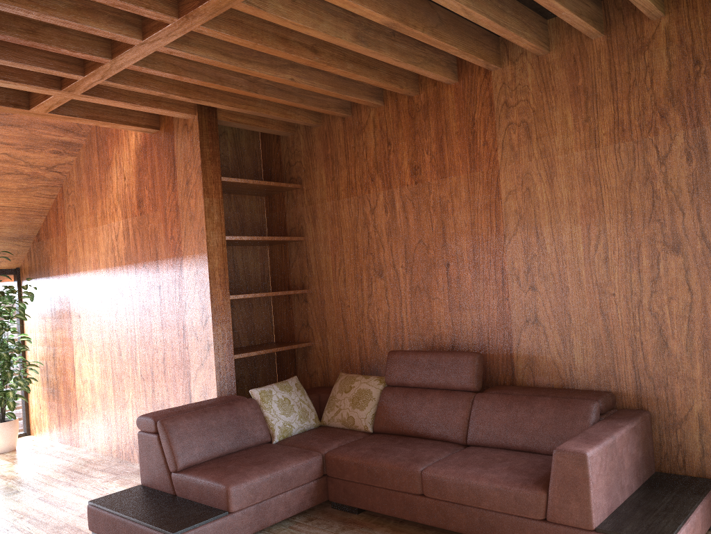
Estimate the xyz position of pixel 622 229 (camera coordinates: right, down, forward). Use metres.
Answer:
(1.25, -0.20, 2.99)

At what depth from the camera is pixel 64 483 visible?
4.08 metres

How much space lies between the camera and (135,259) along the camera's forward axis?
4369 millimetres

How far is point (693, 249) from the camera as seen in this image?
110 inches

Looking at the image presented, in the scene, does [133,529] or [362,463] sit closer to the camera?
[133,529]

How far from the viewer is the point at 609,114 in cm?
301

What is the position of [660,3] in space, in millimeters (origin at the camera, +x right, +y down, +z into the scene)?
(1333, -1204, 2782)

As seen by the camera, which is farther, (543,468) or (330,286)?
(330,286)

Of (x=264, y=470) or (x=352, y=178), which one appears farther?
(x=352, y=178)

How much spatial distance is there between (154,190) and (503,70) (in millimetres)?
2396

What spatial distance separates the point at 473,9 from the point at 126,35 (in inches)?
58.3

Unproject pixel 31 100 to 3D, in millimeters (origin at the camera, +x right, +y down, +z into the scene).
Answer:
(-1881, -957, 3467)

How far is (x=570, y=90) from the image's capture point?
10.3 feet

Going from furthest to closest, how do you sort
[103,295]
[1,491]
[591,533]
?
[103,295], [1,491], [591,533]

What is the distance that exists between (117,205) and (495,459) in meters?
3.23

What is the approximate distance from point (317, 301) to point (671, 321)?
2329 millimetres

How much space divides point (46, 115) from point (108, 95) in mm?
487

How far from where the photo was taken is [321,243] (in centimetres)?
433

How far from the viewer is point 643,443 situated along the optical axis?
2.80 metres

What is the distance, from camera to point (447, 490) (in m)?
2.74

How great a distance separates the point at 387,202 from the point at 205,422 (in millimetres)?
1719

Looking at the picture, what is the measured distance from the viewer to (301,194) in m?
4.45

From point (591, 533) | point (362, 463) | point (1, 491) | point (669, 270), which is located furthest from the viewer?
point (1, 491)
